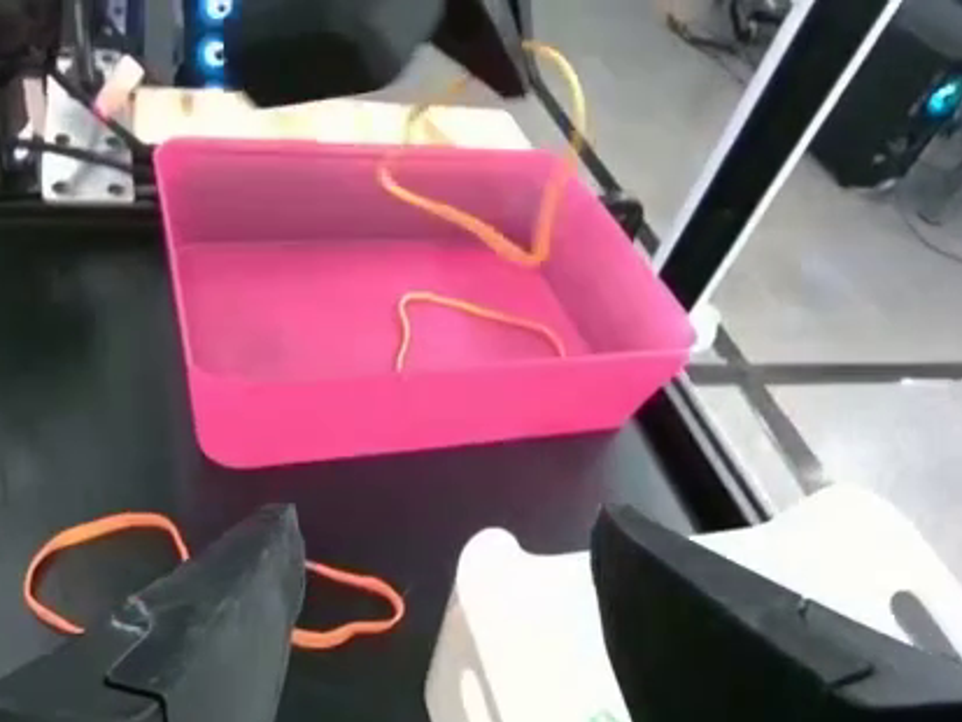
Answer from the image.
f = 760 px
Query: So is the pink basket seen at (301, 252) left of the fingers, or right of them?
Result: left
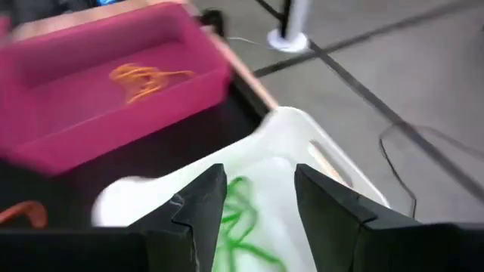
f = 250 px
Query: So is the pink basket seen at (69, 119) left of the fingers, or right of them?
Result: left
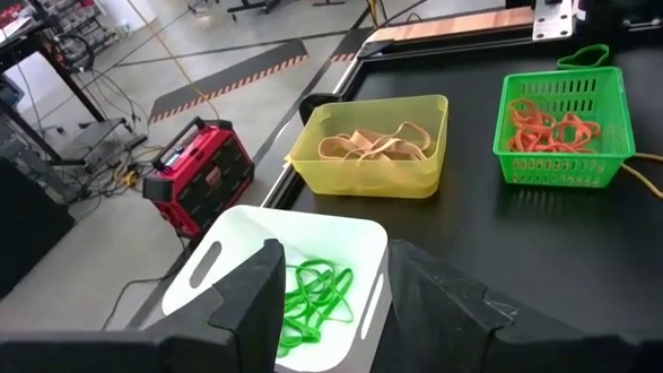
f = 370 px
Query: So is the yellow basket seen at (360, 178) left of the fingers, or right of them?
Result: right
